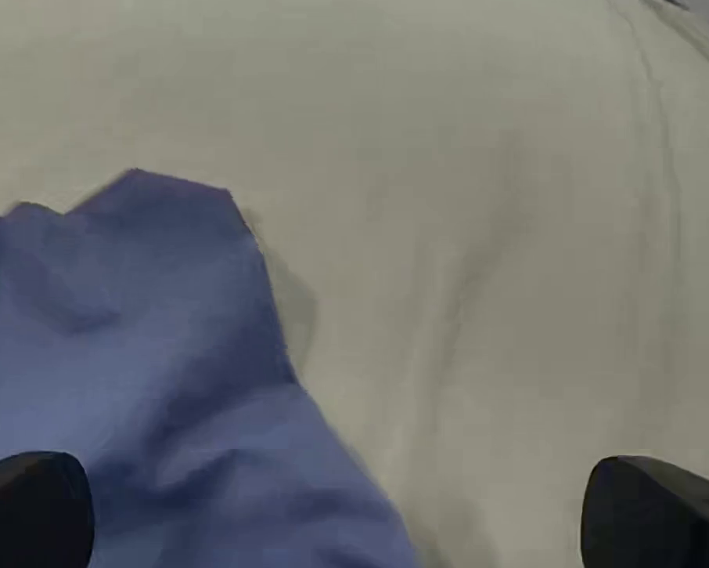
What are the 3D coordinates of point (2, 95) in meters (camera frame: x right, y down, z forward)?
(-0.254, -0.131, 0.233)

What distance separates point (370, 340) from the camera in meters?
0.157

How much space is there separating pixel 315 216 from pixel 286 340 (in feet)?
0.176

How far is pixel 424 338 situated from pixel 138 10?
1.214 feet

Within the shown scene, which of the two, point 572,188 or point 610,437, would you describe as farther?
point 572,188

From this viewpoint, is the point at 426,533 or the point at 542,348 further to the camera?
the point at 542,348

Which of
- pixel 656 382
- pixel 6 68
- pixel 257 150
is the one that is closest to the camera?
pixel 656 382

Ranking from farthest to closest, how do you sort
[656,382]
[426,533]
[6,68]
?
[6,68], [656,382], [426,533]

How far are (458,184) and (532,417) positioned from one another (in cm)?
11.4

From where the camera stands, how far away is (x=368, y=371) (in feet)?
0.493

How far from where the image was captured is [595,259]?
7.33 inches

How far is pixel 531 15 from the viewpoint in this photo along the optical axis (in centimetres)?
35.8

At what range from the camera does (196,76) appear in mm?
247

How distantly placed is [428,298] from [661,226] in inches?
5.79

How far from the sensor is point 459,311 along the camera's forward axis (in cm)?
16.7

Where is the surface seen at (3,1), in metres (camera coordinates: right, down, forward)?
(-0.437, -0.342, 0.358)

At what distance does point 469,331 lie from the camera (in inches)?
6.39

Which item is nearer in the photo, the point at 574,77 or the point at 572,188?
the point at 572,188

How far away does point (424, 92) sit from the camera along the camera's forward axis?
9.89 inches

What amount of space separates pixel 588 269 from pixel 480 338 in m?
0.067

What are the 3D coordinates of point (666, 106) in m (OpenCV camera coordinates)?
(0.255, -0.137, 0.284)

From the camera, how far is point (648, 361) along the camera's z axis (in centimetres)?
15.8

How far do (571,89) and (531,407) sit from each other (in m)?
0.241
